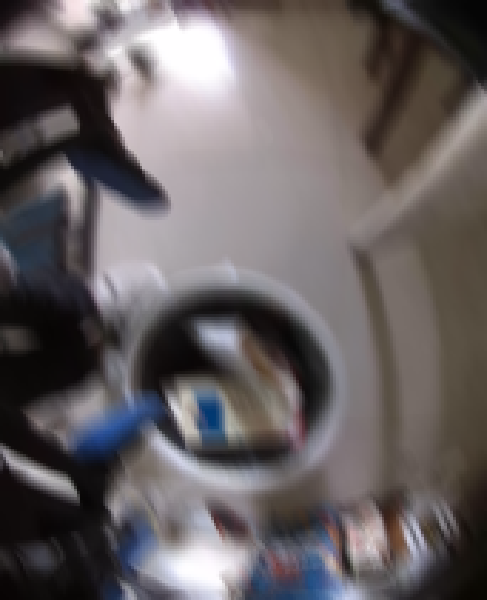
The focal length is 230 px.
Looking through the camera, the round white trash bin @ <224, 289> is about 0.22 m away.
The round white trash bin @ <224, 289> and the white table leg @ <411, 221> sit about 0.22 m from each other.
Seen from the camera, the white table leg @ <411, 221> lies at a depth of 0.18 m.
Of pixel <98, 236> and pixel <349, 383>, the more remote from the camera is pixel <98, 236>.
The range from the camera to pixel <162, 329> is 0.26 m.
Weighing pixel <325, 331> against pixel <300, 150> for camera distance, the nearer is pixel <325, 331>.
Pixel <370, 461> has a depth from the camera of 0.42 m.
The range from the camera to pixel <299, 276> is 0.45 m.
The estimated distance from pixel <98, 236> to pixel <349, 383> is 0.76 m.
